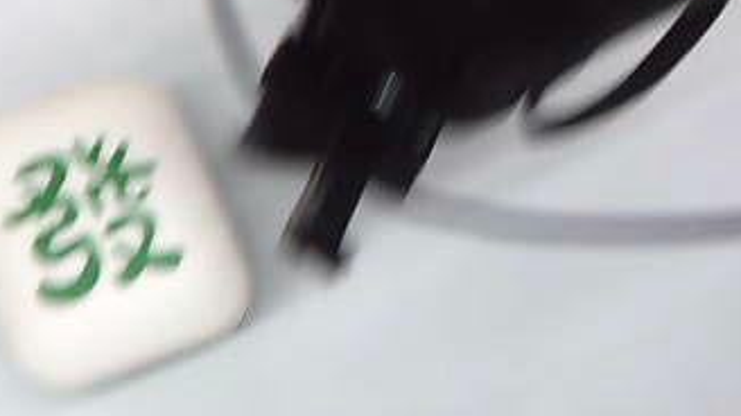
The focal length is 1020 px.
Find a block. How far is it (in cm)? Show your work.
Location: (100, 238)
Edge pixels: (47, 98), (149, 364)
Apparent span = √((149 − 47)² + (364 − 98)²) = 285 px
Physical span ≈ 9.6 cm
Depth = focal length × physical span / apparent span = 1020 × 9.6 / 285 = 34.4 cm
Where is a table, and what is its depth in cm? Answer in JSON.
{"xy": [536, 392], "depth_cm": 41.0}
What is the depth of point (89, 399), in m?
0.396
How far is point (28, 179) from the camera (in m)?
0.336
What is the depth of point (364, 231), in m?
0.415
